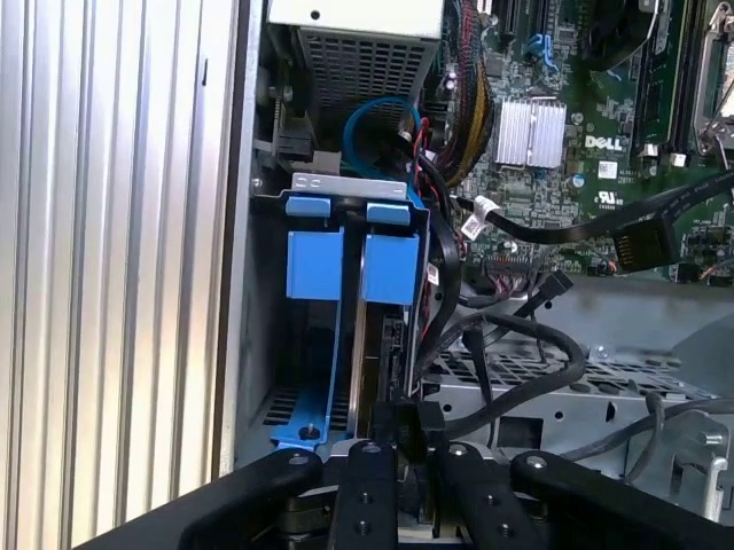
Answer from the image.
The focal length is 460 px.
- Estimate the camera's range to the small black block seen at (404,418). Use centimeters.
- 15.3 centimeters
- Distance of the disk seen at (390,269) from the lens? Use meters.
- 0.175 meters
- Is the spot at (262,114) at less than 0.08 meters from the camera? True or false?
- false
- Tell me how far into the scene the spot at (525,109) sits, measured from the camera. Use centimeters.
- 29.9 centimeters
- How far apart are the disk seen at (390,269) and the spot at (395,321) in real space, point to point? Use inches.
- 0.9 inches
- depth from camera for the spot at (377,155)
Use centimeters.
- 24.6 centimeters
